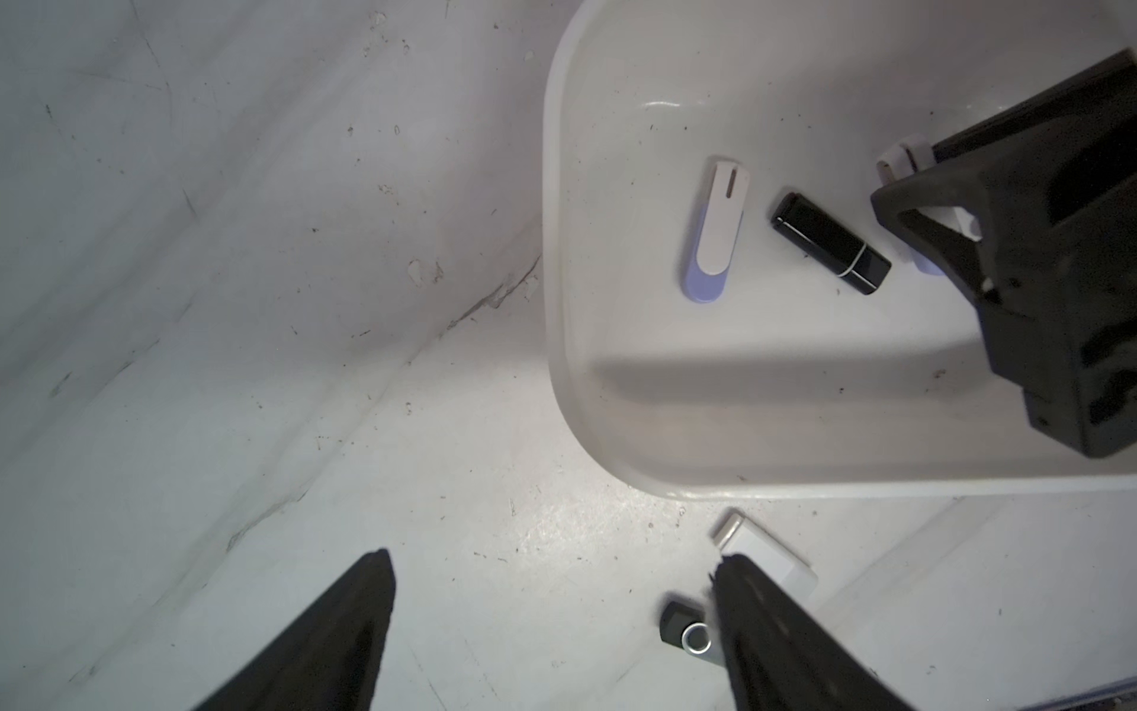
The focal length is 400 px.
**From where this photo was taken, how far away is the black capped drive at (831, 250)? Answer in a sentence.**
The distance between the lens and the black capped drive at (831, 250) is 181 mm.

